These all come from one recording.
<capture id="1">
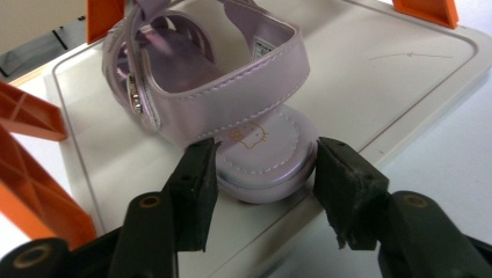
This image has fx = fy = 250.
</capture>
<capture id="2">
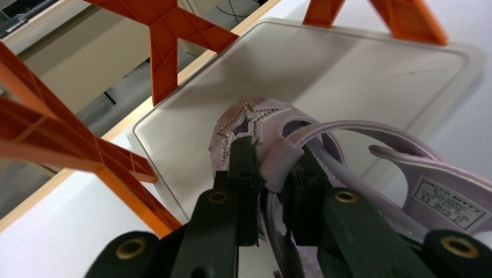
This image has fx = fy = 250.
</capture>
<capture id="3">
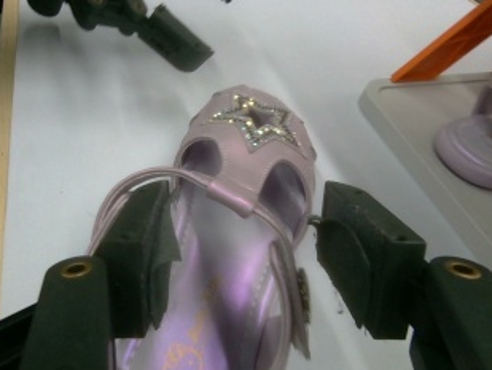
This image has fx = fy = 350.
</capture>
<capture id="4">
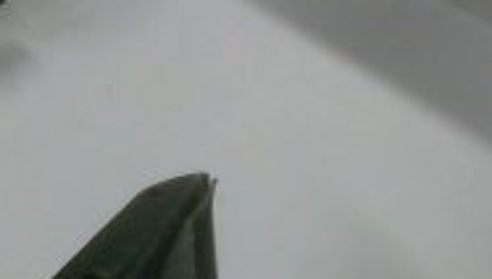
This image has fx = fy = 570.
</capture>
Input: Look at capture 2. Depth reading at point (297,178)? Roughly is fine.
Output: Around 80 mm.
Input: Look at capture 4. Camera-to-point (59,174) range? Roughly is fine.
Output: Its depth is about 221 mm.
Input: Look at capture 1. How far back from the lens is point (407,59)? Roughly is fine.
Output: Looks like 155 mm.
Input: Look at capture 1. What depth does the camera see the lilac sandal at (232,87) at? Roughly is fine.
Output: 69 mm or so.
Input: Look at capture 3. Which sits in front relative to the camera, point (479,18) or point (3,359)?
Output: The closer one is point (3,359).
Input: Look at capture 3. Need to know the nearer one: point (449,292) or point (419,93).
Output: Point (449,292), I think.
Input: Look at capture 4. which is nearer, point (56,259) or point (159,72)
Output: Point (56,259) is closest.
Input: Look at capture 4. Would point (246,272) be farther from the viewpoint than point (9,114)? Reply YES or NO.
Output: NO
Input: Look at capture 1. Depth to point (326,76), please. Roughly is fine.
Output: Looks like 161 mm.
